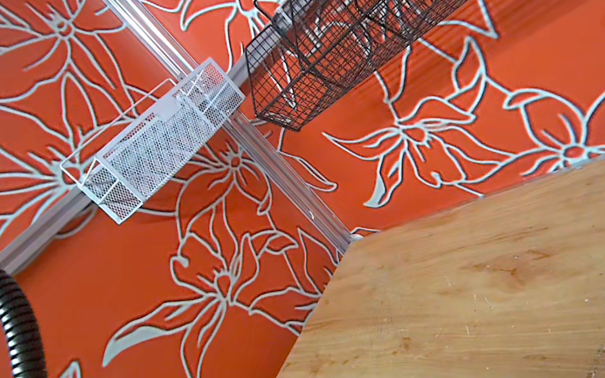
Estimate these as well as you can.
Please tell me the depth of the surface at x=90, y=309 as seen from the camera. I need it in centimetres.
Approximately 68.5 cm.

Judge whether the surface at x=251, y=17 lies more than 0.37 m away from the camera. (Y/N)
Y.

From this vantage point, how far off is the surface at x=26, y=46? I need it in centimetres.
Approximately 74.0 cm.

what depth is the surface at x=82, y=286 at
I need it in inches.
Approximately 27.0 in.

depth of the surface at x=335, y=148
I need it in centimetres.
Approximately 81.1 cm.

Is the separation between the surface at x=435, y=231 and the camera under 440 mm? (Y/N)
N.

